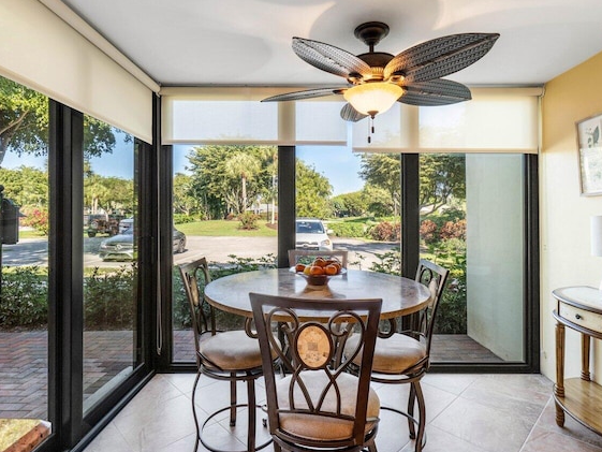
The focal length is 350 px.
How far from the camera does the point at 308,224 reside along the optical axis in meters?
3.04

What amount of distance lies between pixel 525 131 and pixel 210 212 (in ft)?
9.02

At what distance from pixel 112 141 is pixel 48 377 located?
5.01 ft

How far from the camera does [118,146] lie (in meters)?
2.54

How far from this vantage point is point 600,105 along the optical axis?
234cm

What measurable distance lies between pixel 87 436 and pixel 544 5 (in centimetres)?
353

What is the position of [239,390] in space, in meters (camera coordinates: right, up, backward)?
(-0.48, -1.28, -2.72)

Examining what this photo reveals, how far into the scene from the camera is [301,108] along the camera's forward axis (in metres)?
2.89

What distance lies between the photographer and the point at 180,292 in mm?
3045

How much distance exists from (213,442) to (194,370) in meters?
1.00

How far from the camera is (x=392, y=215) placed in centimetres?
301

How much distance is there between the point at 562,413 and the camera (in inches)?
87.9

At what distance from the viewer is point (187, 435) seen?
7.08ft

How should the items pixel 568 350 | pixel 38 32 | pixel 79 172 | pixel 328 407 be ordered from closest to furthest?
1. pixel 328 407
2. pixel 38 32
3. pixel 79 172
4. pixel 568 350

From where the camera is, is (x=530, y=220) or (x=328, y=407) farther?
(x=530, y=220)

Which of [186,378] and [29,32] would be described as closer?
[29,32]

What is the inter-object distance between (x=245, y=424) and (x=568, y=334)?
8.13 ft

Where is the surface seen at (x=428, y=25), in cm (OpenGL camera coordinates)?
(74, 116, -200)

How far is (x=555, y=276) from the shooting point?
2.78m

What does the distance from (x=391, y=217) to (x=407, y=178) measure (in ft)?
1.18

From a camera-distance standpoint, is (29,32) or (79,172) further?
(79,172)

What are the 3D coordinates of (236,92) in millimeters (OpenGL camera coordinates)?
(-528, 1094, -2860)

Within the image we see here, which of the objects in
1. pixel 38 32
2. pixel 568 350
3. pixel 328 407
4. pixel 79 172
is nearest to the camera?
pixel 328 407
